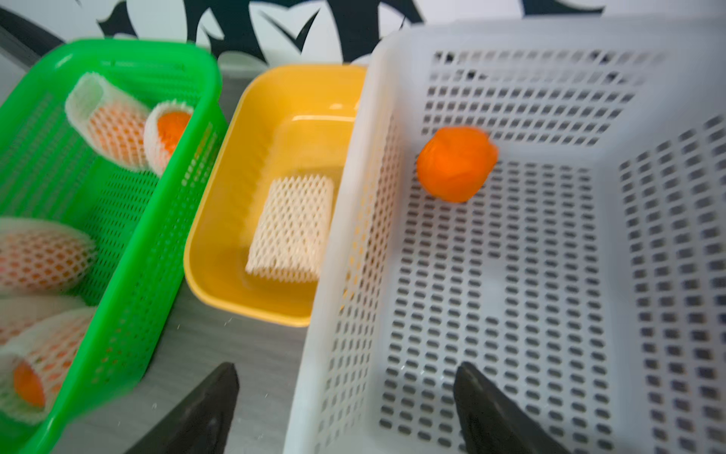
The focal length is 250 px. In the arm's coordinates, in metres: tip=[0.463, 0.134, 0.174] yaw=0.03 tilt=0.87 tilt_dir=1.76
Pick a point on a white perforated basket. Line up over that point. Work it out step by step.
White perforated basket: at (560, 281)
Where the gripper would land: (381, 355)
Error right in the image ~ 0.165 m
Error up in the image ~ 0.060 m
Image right, in the arm's axes = (cos(yaw), sin(yaw)) = (cos(0.03), sin(0.03)) = (1.000, 0.030)
Image up, in the arm's axes = (-sin(yaw), cos(yaw)) = (-0.030, 1.000)
Move = error right * image right + error up * image up = 0.165 * (1.000, 0.030) + 0.060 * (-0.030, 1.000) = (0.163, 0.065) m
Target = tip + move = (0.463, 0.134) + (0.163, 0.065) = (0.626, 0.199) m
Length of the move = sqrt(0.163**2 + 0.065**2) = 0.175 m
Lined up to begin with (within 0.02 m)? 0.175 >= 0.02, so no
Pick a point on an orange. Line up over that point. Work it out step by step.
Orange: at (457, 158)
Where the gripper would land: (381, 355)
Error right in the image ~ 0.075 m
Error up in the image ~ 0.148 m
Image right, in the arm's axes = (cos(yaw), sin(yaw)) = (cos(0.03), sin(0.03)) = (1.000, 0.030)
Image up, in the arm's axes = (-sin(yaw), cos(yaw)) = (-0.030, 1.000)
Move = error right * image right + error up * image up = 0.075 * (1.000, 0.030) + 0.148 * (-0.030, 1.000) = (0.071, 0.150) m
Target = tip + move = (0.463, 0.134) + (0.071, 0.150) = (0.534, 0.284) m
Length of the move = sqrt(0.071**2 + 0.150**2) = 0.166 m
Lined up to begin with (within 0.02 m)? 0.166 >= 0.02, so no
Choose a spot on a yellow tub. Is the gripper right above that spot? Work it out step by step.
Yellow tub: at (291, 128)
Where the gripper would land: (381, 355)
Error right in the image ~ -0.107 m
Error up in the image ~ 0.254 m
Image right, in the arm's axes = (cos(yaw), sin(yaw)) = (cos(0.03), sin(0.03)) = (1.000, 0.030)
Image up, in the arm's axes = (-sin(yaw), cos(yaw)) = (-0.030, 1.000)
Move = error right * image right + error up * image up = -0.107 * (1.000, 0.030) + 0.254 * (-0.030, 1.000) = (-0.115, 0.251) m
Target = tip + move = (0.463, 0.134) + (-0.115, 0.251) = (0.348, 0.385) m
Length of the move = sqrt((-0.115)**2 + 0.251**2) = 0.276 m
Lined up (within 0.02 m)? 0.276 >= 0.02, so no
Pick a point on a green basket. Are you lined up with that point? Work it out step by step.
Green basket: at (127, 278)
Where the gripper would land: (381, 355)
Error right in the image ~ -0.192 m
Error up in the image ~ 0.053 m
Image right, in the arm's axes = (cos(yaw), sin(yaw)) = (cos(0.03), sin(0.03)) = (1.000, 0.030)
Image up, in the arm's axes = (-sin(yaw), cos(yaw)) = (-0.030, 1.000)
Move = error right * image right + error up * image up = -0.192 * (1.000, 0.030) + 0.053 * (-0.030, 1.000) = (-0.194, 0.047) m
Target = tip + move = (0.463, 0.134) + (-0.194, 0.047) = (0.269, 0.181) m
Length of the move = sqrt((-0.194)**2 + 0.047**2) = 0.200 m
Lined up (within 0.02 m)? 0.200 >= 0.02, so no
